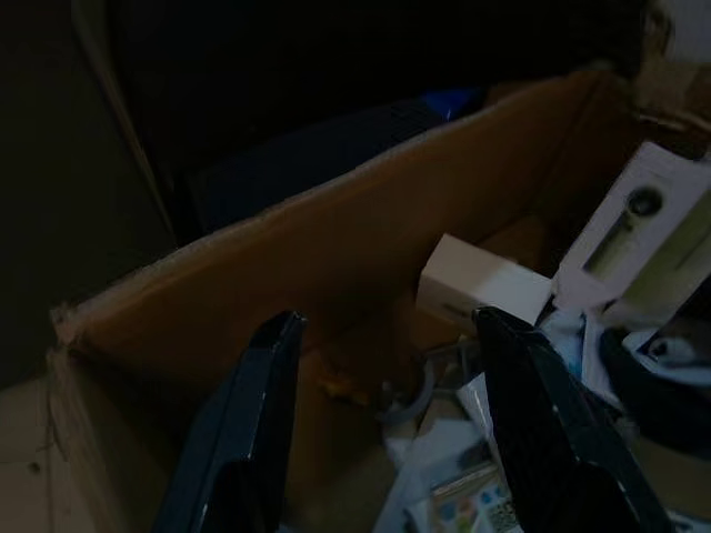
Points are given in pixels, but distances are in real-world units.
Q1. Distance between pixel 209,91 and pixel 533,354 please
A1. 28.9 centimetres

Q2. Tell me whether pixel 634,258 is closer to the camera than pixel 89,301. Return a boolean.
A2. false

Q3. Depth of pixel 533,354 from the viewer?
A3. 8.2 centimetres

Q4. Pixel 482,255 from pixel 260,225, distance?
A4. 19.8 centimetres

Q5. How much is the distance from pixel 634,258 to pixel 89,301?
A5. 34.4 centimetres

